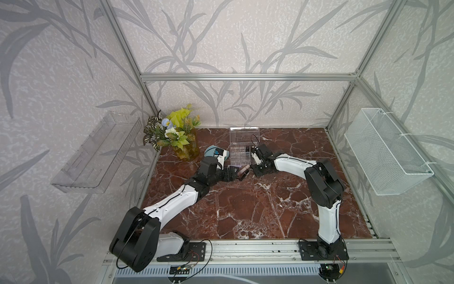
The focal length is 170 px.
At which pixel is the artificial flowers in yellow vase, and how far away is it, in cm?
(176, 130), 90.3 cm
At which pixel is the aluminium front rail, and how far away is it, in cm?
(220, 252), 76.0 cm
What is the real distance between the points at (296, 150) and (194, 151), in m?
0.64
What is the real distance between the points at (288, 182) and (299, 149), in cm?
25.4
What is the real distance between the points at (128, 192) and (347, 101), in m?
1.34
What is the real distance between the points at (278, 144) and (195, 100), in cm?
60.4
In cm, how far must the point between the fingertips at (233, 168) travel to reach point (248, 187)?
16.7
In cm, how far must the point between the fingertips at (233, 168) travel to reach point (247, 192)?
17.4
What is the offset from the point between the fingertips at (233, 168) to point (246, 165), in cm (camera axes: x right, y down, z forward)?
6.9, 0.8, 16.5
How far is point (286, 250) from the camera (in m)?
0.76
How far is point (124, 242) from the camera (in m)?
0.43
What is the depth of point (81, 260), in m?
0.63
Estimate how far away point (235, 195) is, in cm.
92.0
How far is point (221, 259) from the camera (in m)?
0.74
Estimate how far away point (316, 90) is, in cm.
106.1
